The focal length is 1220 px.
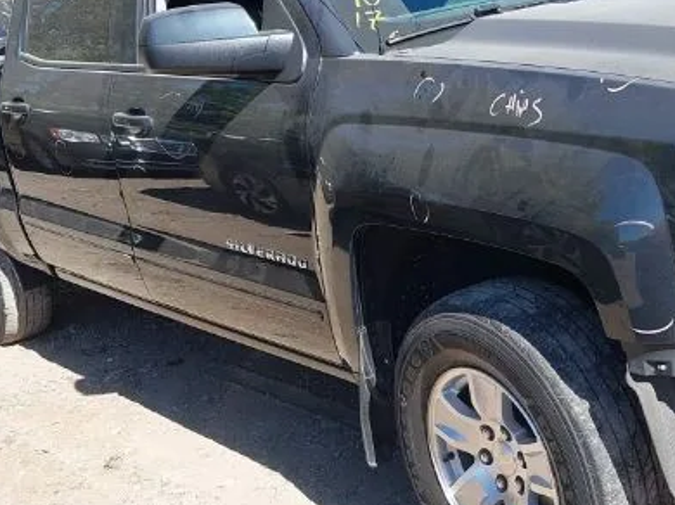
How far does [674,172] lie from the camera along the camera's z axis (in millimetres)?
2452

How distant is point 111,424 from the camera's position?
16.7 feet

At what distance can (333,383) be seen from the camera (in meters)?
5.04

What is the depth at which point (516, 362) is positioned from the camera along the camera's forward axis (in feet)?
9.35

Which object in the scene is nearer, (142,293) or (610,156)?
(610,156)

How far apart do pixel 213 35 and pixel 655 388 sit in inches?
61.4

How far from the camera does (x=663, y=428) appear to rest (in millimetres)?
2659

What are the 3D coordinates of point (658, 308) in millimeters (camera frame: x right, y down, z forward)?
(676, 120, 2532)

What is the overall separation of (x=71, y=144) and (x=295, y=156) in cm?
148

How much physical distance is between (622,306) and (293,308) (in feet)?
4.58

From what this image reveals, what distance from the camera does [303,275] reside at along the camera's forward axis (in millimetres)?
3642

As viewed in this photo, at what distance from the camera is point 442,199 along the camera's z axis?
293 cm

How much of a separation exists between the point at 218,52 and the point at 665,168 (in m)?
1.38

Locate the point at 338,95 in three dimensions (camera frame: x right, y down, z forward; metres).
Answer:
(0.00, -0.42, 3.29)

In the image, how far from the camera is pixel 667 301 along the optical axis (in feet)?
8.26

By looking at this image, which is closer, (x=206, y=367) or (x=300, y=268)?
(x=300, y=268)

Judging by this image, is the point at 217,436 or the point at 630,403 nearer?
the point at 630,403

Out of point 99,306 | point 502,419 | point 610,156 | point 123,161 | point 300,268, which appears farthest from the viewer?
point 99,306

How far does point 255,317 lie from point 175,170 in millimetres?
537

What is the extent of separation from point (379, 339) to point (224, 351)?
2316 millimetres

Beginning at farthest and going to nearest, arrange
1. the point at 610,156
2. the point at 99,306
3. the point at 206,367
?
1. the point at 99,306
2. the point at 206,367
3. the point at 610,156

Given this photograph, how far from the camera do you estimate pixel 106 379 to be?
5616 millimetres

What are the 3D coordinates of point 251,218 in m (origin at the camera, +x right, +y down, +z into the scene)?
(-0.25, -0.10, 3.75)
